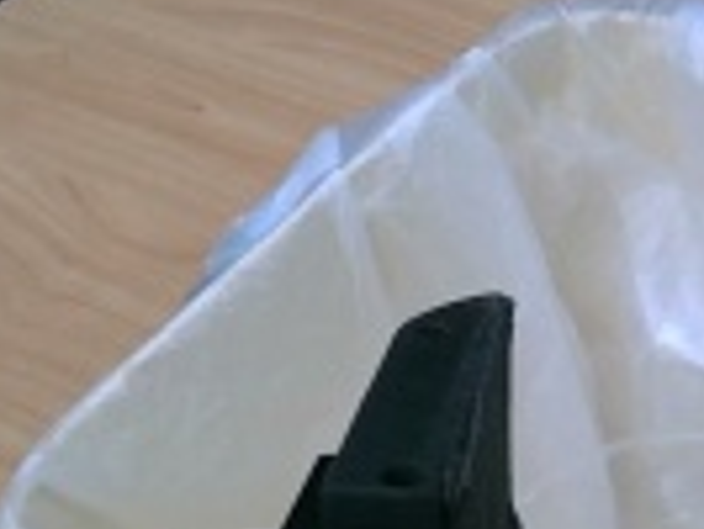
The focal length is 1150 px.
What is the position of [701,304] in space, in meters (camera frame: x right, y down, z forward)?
(0.073, 0.008, 0.234)

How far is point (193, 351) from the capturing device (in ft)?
0.65

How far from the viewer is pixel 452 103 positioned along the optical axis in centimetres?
22.4

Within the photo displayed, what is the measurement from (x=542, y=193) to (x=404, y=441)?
167 mm

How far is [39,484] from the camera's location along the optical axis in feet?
0.61

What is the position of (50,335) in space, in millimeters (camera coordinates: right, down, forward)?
(-104, 26, 439)

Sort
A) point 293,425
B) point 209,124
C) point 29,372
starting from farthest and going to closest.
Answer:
point 209,124, point 29,372, point 293,425

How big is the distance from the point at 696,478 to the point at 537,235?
6.7cm

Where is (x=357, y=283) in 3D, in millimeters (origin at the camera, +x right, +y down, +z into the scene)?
(2, 3, 215)

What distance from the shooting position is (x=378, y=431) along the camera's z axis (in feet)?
0.26

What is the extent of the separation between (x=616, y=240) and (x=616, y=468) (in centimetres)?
5.2

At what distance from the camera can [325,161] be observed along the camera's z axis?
230mm

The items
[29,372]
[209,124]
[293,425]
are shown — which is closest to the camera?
[293,425]

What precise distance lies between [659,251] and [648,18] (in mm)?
49

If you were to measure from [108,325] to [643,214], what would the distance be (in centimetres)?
24.4

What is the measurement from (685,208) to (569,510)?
0.07 meters

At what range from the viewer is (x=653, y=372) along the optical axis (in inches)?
9.52

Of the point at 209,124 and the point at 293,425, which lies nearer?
the point at 293,425

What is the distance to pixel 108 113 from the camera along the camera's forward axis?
0.53 meters

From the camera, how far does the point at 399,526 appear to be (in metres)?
0.07

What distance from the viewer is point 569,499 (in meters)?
0.24

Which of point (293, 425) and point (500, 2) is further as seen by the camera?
point (500, 2)

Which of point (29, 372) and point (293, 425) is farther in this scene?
point (29, 372)
